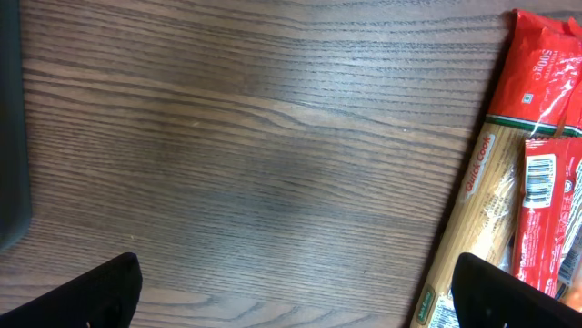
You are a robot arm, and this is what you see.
Question: How far should you strafe to line up with the barcode at (540, 164)?
a: right by 14.8 cm
b: left by 14.8 cm
Answer: a

Question: How far away from the viewer does the barcode at (540, 164) sit?
a: 3.6 cm
b: 17.4 cm
c: 1.6 cm
d: 7.9 cm
Answer: b

